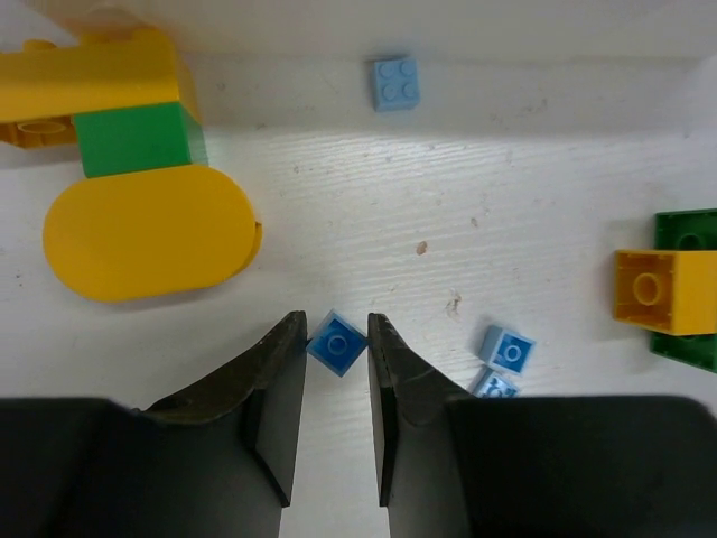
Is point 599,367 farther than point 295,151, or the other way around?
point 599,367

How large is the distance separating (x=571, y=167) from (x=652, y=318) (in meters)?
0.069

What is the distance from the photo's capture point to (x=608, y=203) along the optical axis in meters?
0.188

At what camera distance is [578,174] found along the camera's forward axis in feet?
0.607

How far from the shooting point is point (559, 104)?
18.1 cm

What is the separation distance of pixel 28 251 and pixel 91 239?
0.158ft

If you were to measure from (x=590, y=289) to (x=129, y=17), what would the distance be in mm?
197

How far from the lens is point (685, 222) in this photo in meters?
0.178

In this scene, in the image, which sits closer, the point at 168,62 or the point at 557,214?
the point at 168,62

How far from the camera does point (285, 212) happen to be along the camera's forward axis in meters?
0.169

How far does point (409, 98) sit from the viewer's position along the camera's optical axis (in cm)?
16.3

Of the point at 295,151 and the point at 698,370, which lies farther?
the point at 698,370

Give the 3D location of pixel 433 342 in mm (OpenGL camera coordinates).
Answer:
(30, -28, -182)

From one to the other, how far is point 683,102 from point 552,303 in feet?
0.345

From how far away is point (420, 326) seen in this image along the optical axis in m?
0.181

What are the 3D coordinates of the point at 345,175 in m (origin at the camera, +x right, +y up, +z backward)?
(-0.006, 0.039, -0.171)

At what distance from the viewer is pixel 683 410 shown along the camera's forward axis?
34mm

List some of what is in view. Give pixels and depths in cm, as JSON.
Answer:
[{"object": "tiny blue lego", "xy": [336, 341], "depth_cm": 14.5}, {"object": "light blue brick", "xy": [392, 83], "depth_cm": 16.3}]
